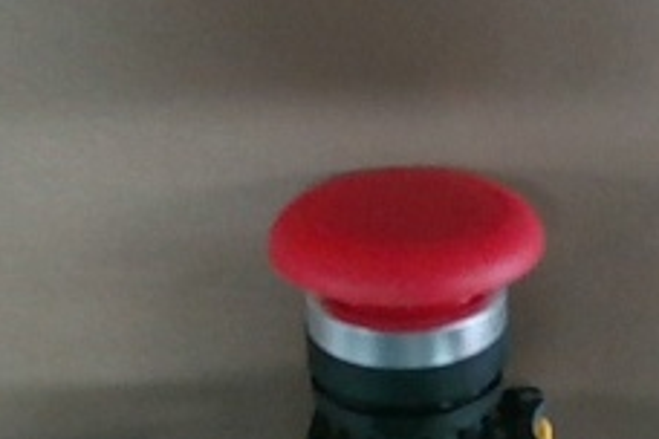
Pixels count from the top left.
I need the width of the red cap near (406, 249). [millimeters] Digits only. 38
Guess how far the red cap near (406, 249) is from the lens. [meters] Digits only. 0.154
